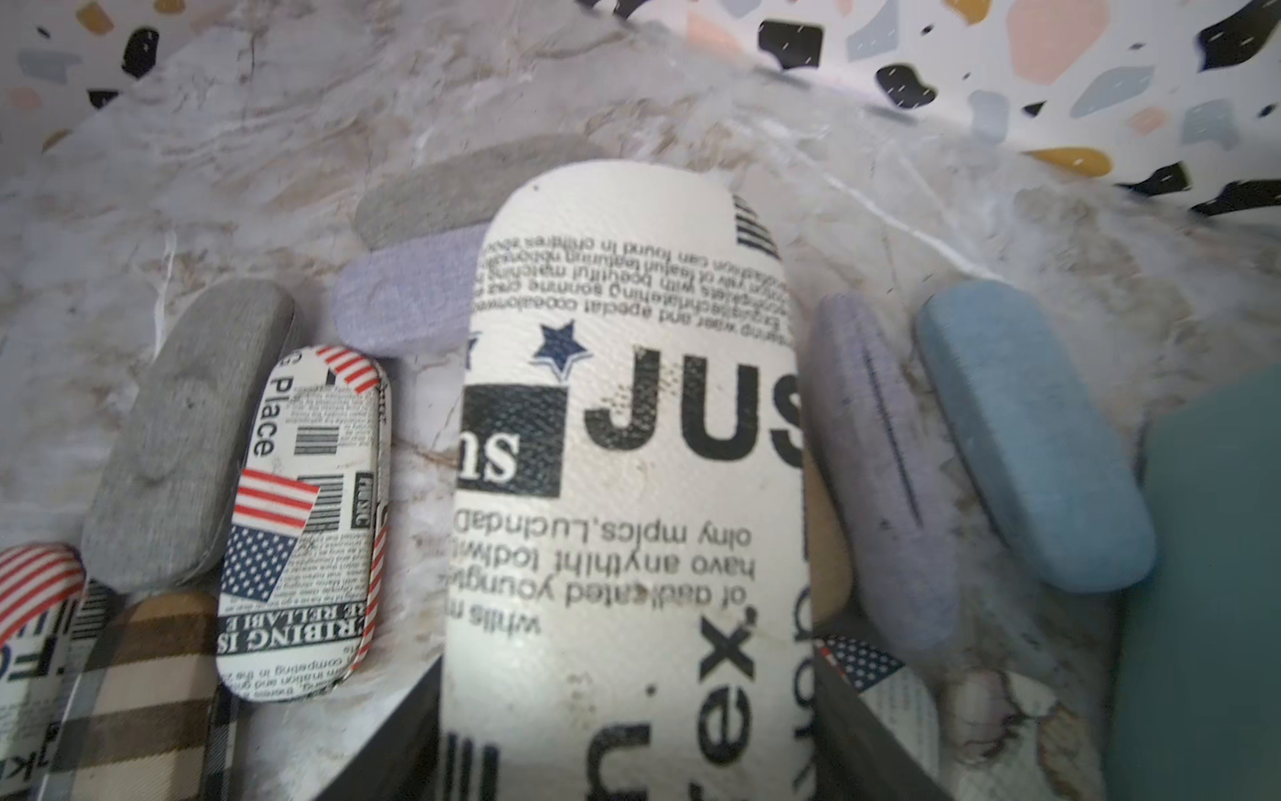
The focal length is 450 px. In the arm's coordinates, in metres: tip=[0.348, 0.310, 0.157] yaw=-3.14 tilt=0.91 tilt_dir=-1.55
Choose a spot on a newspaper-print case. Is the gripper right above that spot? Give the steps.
Newspaper-print case: pixel (309, 515)
Going straight down, the gripper lands at: (634, 655)
Offset right in the picture ≈ -0.160 m
Offset up in the picture ≈ 0.049 m
Picture right, in the arm's axes = (cos(yaw), sin(yaw)) = (cos(-3.14), sin(-3.14)) = (-1.000, -0.002)
Picture up, in the arm's axes = (-sin(yaw), cos(yaw)) = (0.002, -1.000)
Move = offset right × picture right + offset up × picture up = -0.160 × (-1.000, -0.002) + 0.049 × (0.002, -1.000) = (0.160, -0.049) m
Target = tip + move = (0.348, 0.310) + (0.160, -0.049) = (0.508, 0.261) m
Length of the move = √(0.160² + (-0.049)²) = 0.167 m
Lined up (within 0.02 m)? 0.167 ≥ 0.02, so no
